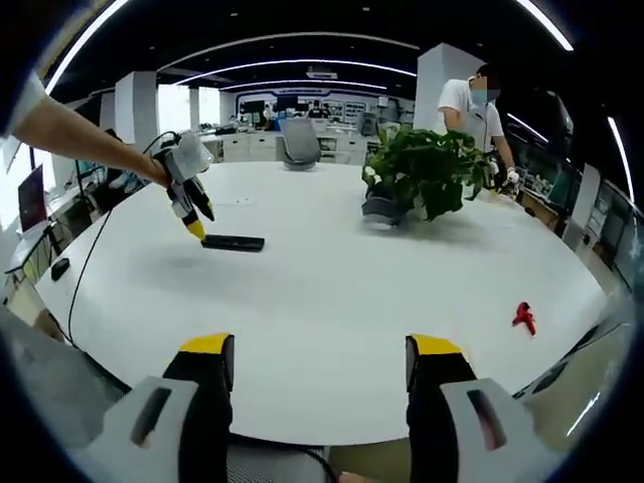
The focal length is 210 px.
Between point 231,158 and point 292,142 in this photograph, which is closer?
point 292,142

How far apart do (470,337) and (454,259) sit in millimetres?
228

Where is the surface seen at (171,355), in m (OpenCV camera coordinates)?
(-0.213, 0.162, 0.216)

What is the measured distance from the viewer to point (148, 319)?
0.254m

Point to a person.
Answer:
(478, 106)

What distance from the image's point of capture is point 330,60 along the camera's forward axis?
127.78 inches

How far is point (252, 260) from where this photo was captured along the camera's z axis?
0.409 m

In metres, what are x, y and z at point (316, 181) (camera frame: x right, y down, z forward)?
(-0.017, -0.244, 0.829)

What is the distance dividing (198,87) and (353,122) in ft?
14.284

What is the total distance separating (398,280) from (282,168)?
83.5 centimetres

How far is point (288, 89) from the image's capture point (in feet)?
14.706

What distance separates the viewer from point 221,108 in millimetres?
4643

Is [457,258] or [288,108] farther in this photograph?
[288,108]

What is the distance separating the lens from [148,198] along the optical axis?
27.01 inches

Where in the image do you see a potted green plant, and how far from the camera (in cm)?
(423, 171), 47.5 cm

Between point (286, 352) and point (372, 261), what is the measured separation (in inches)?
9.99

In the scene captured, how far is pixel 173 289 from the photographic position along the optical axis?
32.1 cm

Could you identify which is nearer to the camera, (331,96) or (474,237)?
(474,237)

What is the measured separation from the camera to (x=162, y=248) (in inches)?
16.52
